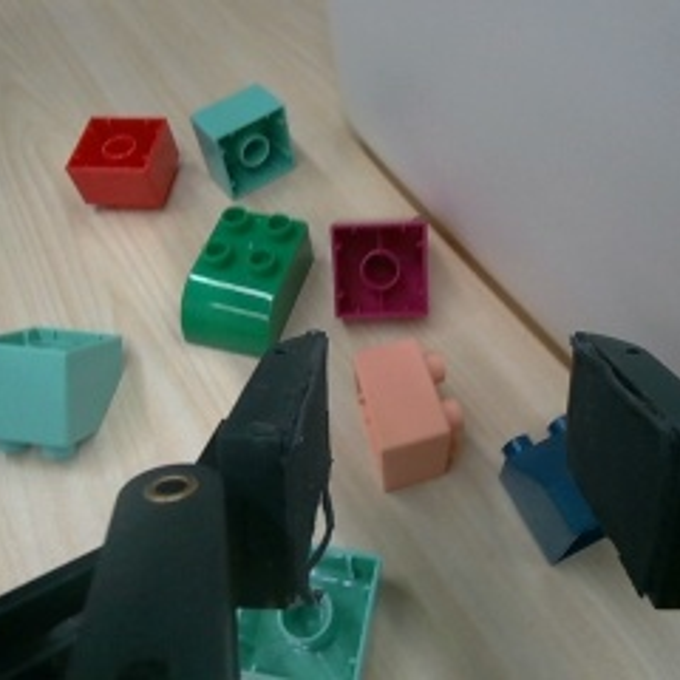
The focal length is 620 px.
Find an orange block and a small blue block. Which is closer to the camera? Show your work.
Orange block: pixel (412, 417), depth ≈ 16.2 cm
Small blue block: pixel (239, 126), depth ≈ 23.0 cm
Depths: 16.2 < 23.0
Answer: orange block
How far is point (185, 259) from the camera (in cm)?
23.4
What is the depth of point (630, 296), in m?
0.15
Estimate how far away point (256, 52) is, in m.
0.31
